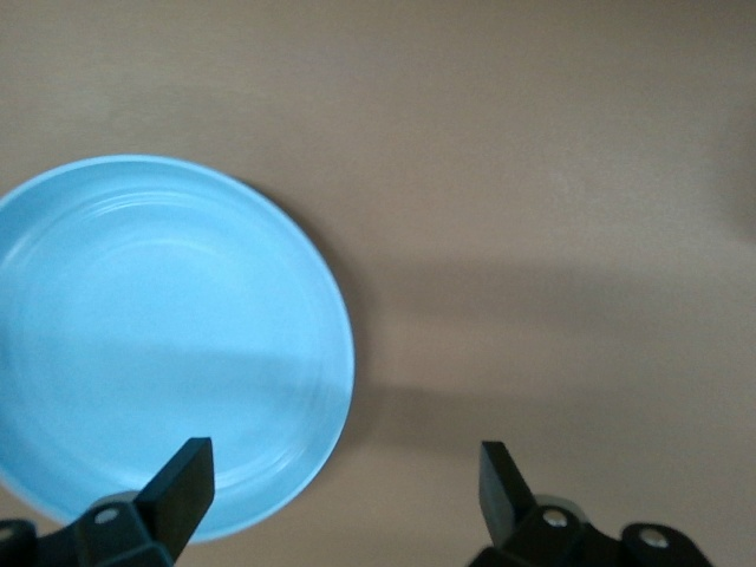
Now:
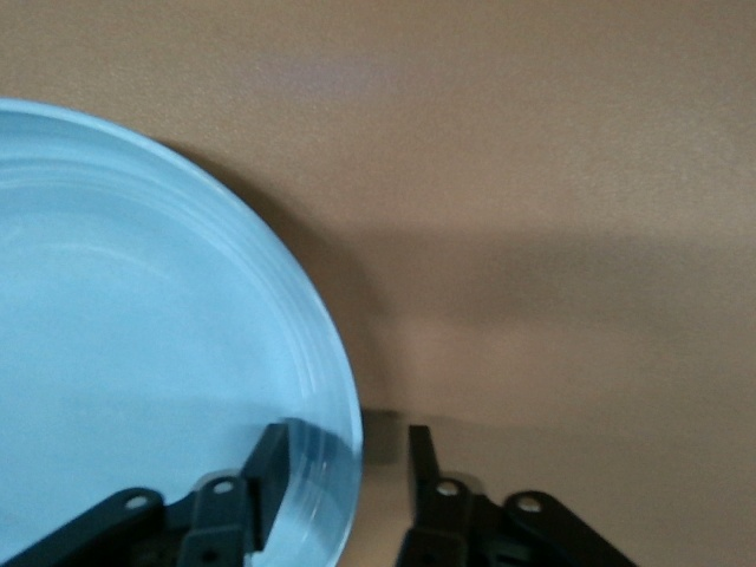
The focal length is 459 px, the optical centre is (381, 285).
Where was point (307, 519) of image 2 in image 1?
[315, 419]
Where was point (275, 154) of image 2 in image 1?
[300, 187]
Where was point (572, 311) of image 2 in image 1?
[486, 289]
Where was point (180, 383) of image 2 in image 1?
[235, 331]
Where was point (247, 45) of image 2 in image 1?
[285, 121]
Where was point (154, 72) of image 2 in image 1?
[226, 136]
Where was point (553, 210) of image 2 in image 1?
[473, 225]
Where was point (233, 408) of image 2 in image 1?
[269, 347]
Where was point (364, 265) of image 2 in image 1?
[354, 257]
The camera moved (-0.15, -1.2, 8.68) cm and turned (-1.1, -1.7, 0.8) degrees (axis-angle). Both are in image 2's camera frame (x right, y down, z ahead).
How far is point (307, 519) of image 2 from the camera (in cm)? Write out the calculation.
Same point in image 1: (315, 419)
Lens distortion: small
Corrected for the turn = (315, 419) rotated by (1.1, 1.7, -0.8) degrees = (331, 410)
Parallax in y = 410 - 519 = -109 px
Pixels from centre = 410 - 285 = 125 px
Depth = (focal length * move down - pixels from centre * move ahead) / parallax = (459 * (-1.2) - 125 * 8.68) / (-109) = (-550.8 - 1085) / (-109) = -1635.8 / (-109) = 15.0 cm
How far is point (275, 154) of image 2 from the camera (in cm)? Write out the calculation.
Same point in image 1: (300, 187)
Lens distortion: small
Corrected for the turn = (300, 187) rotated by (1.1, 1.7, -0.8) degrees = (312, 179)
Parallax in x = 312 - 275 = 37 px
Pixels from centre = 312 - 381 = -69 px
Depth = (focal length * move right - pixels from centre * move ahead) / parallax = (459 * (-0.15) - (-69) * 8.68) / 37 = (-68.85 - (-598.92)) / 37 = 530.07 / 37 = 14.3 cm
